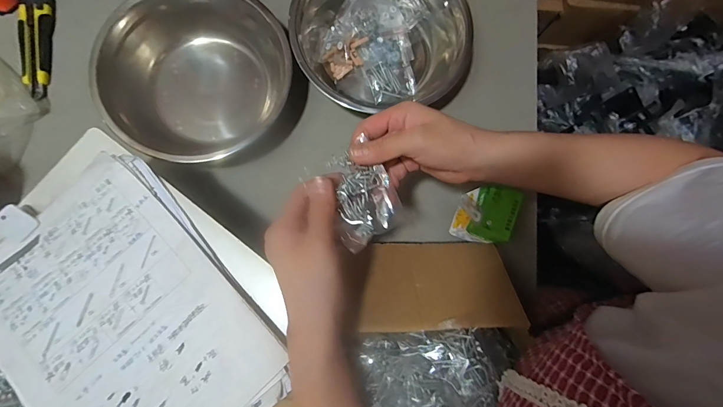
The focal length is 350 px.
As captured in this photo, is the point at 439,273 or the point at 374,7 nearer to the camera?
the point at 439,273

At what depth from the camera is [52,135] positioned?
0.506 metres

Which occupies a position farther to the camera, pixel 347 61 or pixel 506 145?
pixel 347 61

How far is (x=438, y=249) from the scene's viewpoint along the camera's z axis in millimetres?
457

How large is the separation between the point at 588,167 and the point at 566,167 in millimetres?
19

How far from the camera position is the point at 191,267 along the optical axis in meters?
0.350

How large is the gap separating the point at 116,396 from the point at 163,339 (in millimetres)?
66

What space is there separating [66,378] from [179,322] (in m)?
0.115

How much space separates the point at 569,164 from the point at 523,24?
349mm

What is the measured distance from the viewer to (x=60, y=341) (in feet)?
1.124

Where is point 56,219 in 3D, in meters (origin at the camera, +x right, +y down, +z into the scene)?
(-0.312, 0.017, 0.361)

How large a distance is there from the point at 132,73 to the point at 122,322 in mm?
314

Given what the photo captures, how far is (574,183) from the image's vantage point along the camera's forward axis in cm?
34.2

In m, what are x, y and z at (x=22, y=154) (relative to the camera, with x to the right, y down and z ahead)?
(-0.471, -0.068, 0.490)

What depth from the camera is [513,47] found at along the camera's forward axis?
55.4cm

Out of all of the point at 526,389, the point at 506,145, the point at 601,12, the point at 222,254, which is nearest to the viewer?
the point at 526,389

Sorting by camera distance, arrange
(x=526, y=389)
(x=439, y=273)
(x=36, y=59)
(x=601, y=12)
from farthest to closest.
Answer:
1. (x=601, y=12)
2. (x=36, y=59)
3. (x=439, y=273)
4. (x=526, y=389)

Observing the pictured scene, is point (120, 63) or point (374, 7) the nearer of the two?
point (120, 63)

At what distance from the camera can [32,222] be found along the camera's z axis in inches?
14.11

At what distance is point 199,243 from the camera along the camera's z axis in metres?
0.357

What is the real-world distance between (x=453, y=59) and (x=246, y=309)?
17.69 inches

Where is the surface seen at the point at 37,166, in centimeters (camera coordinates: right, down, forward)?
(-45.3, -5.2, 49.3)

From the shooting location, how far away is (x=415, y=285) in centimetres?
41.8
